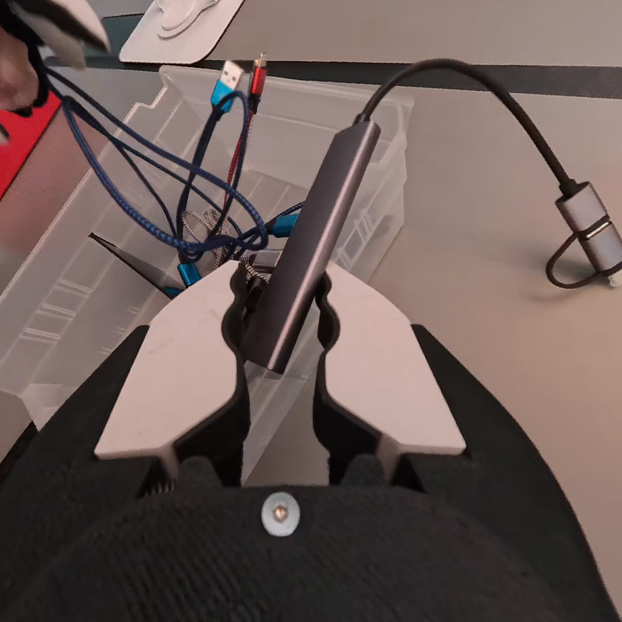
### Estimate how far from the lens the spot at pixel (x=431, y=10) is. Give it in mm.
284 millimeters

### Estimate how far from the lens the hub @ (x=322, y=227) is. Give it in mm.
118 millimeters

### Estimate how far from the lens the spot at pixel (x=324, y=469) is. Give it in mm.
219 millimeters

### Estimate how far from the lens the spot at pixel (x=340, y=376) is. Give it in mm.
81 millimeters

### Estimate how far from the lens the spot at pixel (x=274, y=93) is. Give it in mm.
198 millimeters

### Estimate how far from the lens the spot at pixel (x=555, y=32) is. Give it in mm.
239 millimeters

